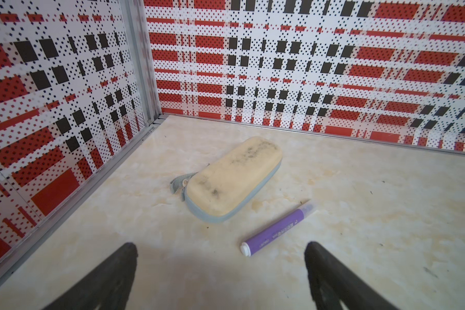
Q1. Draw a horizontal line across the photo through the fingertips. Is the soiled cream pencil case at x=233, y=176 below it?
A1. Nope.

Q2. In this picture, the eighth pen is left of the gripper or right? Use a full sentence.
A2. With respect to the fingers, the eighth pen is located on the right.

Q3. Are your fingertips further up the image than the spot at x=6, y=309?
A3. Yep.

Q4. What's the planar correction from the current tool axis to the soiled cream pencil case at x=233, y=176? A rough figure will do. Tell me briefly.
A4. Move the gripper 2 cm right and 5 cm down.

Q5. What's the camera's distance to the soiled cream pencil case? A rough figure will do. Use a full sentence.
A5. The z-distance from the camera to the soiled cream pencil case is 24 cm.

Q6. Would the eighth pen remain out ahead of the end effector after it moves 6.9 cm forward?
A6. Yep.

